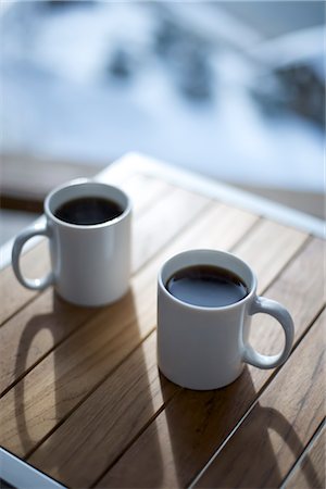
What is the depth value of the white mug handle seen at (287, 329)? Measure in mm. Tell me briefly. 933 mm.
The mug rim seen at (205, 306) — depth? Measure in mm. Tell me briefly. Estimated at 937 mm.
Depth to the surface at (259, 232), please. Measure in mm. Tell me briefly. Roughly 1165 mm from the viewpoint.
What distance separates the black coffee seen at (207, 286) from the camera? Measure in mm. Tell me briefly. Roughly 969 mm from the viewpoint.
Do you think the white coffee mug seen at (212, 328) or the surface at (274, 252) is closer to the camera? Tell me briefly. The closer one is the white coffee mug seen at (212, 328).
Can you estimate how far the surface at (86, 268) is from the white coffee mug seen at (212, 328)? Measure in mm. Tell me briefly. About 167 mm.
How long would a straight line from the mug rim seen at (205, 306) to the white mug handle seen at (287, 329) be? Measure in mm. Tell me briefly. Estimated: 70 mm.
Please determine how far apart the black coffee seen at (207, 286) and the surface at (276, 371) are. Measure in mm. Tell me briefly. Close to 100 mm.
